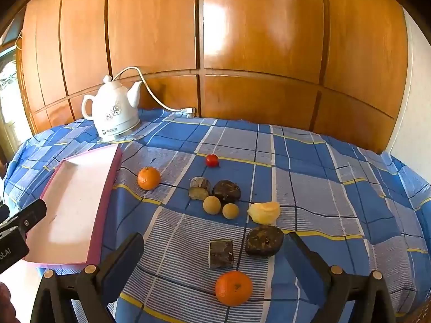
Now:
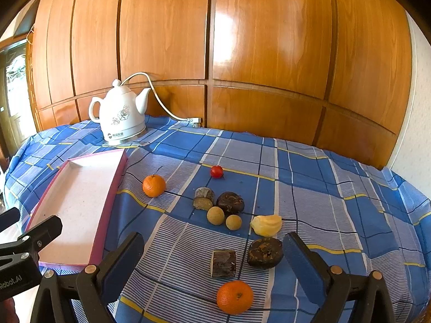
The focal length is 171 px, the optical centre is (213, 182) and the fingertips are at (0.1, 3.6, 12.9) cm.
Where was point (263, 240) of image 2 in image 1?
[260, 228]
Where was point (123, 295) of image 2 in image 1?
[122, 292]
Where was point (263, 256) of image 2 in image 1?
[261, 244]
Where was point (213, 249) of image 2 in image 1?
[210, 239]
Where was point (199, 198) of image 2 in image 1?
[194, 188]
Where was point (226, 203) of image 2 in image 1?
[222, 192]
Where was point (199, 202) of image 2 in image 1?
[194, 192]
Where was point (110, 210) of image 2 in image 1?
[106, 206]
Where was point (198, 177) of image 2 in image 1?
[193, 166]
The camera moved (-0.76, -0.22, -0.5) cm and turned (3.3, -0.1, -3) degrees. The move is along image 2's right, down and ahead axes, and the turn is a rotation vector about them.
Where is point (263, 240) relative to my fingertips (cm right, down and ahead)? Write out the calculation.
Same point in image 1: (260, 228)
Lens distortion: small
With the camera's turn undone = (260, 228) rotated by (-3.3, 0.1, 3) degrees = (258, 241)
Parallax in x = 258 - 263 = -5 px, too small to triangulate
Depth by eye ≈ 20.8 cm
Right of the camera ≈ 6.5 cm
Down from the camera ≈ 7.6 cm
From the fingertips = (right, down, depth) - fingertips = (6.5, 7.6, 20.8) - (0.1, 3.6, 12.9) = (6.4, 4.0, 7.9) cm
Between the fingers? no
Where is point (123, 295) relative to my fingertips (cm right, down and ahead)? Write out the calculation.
Same point in image 1: (122, 292)
Lens distortion: too large to triangulate
Depth by eye ≈ 14.7 cm
Right of the camera ≈ -10.5 cm
Down from the camera ≈ 13.2 cm
From the fingertips = (right, down, depth) - fingertips = (-10.5, 13.2, 14.7) - (0.1, 3.6, 12.9) = (-10.6, 9.6, 1.8) cm
Between the fingers? no
